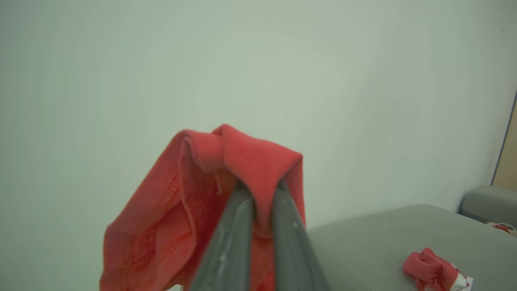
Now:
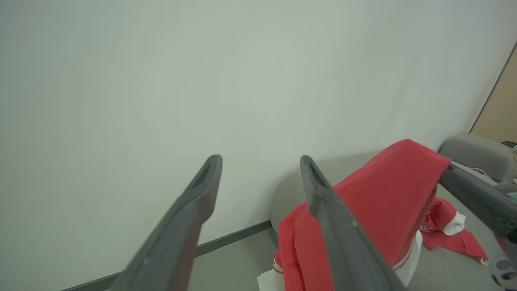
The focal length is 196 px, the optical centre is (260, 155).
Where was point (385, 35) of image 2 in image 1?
[377, 112]
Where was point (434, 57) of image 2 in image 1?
[430, 122]
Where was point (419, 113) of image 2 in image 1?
[428, 171]
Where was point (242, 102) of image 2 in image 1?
hidden
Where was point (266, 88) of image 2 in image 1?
hidden
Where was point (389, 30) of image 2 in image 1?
[380, 109]
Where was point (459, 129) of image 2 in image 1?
[478, 181]
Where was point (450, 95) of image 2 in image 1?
[457, 151]
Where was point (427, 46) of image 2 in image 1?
[420, 115]
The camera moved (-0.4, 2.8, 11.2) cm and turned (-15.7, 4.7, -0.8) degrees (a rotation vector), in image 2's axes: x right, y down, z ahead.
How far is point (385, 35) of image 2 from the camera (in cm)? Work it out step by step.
Same point in image 1: (377, 112)
Lens distortion: too large to triangulate
Depth ≈ 65.8 cm
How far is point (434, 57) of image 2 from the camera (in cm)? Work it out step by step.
Same point in image 1: (430, 122)
Lens distortion: too large to triangulate
Depth ≈ 92.4 cm
